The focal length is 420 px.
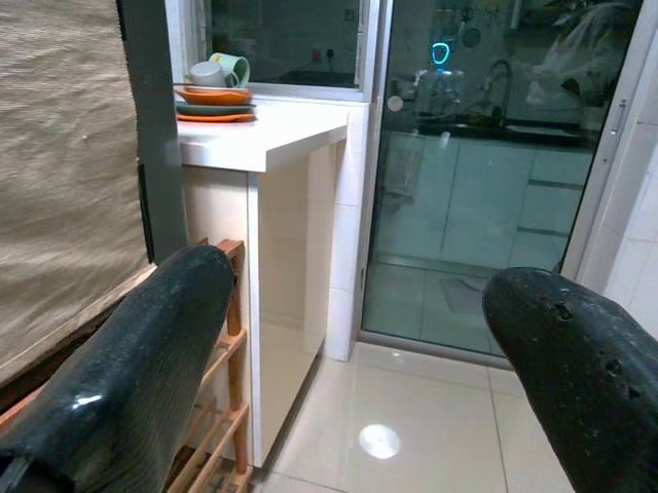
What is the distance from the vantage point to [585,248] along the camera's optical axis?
1.07 metres

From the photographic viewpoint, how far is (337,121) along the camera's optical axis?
3.394 ft

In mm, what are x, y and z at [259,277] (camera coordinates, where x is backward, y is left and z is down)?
(-729, 121, 60)

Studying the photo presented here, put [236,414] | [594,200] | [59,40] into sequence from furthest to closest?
[594,200] → [236,414] → [59,40]

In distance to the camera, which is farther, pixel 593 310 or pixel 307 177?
pixel 307 177

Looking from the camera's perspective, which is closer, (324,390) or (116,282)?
(116,282)

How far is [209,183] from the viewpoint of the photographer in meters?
0.68

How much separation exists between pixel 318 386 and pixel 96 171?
3.234 feet

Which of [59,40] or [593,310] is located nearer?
[593,310]

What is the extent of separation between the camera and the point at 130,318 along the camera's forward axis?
0.07 m

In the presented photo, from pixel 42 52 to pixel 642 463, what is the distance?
16.86 inches

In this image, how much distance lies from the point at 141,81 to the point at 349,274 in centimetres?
81.5

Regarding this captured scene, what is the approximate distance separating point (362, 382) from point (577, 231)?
2.396 feet

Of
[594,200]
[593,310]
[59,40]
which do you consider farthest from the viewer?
[594,200]

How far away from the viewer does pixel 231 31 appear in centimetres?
112.8

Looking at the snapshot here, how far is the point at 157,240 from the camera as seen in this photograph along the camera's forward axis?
0.50m

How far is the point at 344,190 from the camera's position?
109.2 cm

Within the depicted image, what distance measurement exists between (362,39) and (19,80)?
843 millimetres

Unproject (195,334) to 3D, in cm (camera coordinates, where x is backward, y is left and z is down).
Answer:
(-7.9, 2.5, 1.7)

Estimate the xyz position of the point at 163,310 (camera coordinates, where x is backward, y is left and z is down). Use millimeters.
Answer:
(-68, 27, 11)

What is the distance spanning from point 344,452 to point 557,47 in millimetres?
1125

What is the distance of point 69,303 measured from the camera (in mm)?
383

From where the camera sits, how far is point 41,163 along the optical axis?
341 mm
